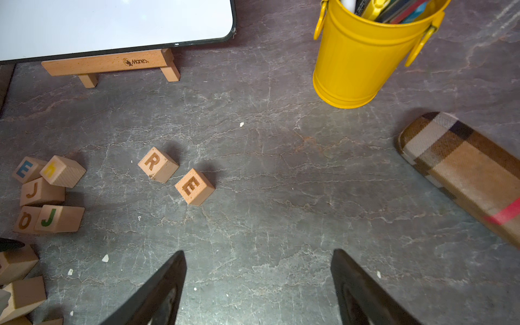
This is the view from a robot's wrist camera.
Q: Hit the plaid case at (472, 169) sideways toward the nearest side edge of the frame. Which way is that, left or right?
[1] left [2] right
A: [2] right
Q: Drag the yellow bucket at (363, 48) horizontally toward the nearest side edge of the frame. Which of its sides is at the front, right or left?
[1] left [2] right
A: [2] right
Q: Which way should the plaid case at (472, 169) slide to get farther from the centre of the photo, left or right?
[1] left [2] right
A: [2] right
